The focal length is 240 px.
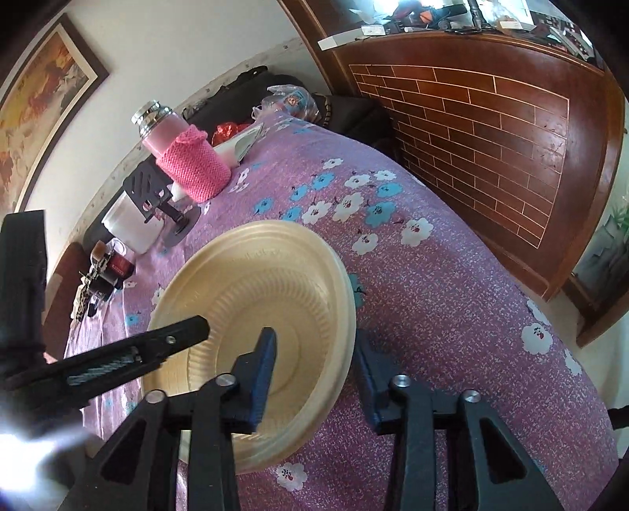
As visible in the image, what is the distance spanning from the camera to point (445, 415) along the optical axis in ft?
0.19

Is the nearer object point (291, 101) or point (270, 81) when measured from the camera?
point (291, 101)

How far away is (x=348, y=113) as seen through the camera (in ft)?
2.79

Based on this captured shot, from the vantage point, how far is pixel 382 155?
0.22 meters

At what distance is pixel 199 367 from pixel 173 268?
174 millimetres

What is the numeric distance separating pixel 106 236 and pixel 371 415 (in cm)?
185.8

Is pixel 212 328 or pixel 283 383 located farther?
pixel 212 328

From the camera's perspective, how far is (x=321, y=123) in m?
0.93

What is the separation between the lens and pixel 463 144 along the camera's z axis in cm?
58.3

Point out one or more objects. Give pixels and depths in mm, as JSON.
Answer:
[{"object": "brick-patterned wooden cabinet", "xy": [491, 117], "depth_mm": 410}]

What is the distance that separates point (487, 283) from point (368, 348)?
75 mm

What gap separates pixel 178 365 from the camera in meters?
0.14

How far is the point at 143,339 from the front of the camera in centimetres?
8.5

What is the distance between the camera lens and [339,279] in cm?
10.3

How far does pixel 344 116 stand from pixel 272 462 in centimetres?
107.7

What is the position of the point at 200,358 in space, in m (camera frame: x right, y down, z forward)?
(-0.079, 0.062, 0.153)

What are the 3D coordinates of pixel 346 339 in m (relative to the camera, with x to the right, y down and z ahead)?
(0.013, 0.025, 0.088)

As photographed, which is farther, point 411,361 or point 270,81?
point 270,81
